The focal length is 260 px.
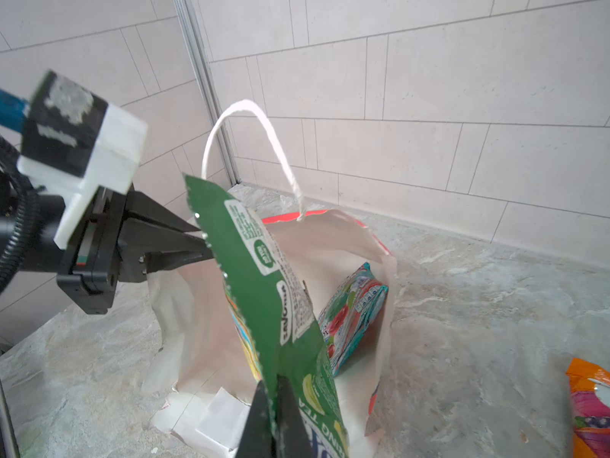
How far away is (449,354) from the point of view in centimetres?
37.8

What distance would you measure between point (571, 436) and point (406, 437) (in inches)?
6.55

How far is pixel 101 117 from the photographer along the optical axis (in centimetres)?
12.1

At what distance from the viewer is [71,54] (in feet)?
1.657

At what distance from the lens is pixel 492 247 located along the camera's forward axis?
1.722ft

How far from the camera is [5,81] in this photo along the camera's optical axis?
0.432 meters

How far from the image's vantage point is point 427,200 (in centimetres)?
58.7

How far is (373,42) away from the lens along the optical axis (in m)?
0.493

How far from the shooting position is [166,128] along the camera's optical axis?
0.690m

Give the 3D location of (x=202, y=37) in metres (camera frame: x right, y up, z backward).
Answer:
(-0.280, 0.477, -0.690)

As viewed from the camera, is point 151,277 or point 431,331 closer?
point 151,277

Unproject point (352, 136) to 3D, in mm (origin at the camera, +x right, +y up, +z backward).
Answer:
(100, 189, -604)

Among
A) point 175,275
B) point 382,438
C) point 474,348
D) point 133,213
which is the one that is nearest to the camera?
point 133,213

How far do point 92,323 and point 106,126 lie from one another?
54.8cm

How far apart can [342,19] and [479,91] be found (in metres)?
0.258

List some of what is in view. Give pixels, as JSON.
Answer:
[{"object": "white cord handle", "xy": [243, 104]}, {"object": "small red paper gift bag", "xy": [336, 245]}, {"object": "glossy green plastic snack packet", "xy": [277, 285]}, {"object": "light blue packet", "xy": [354, 313]}]

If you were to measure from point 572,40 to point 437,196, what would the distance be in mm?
252

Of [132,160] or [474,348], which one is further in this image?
[474,348]
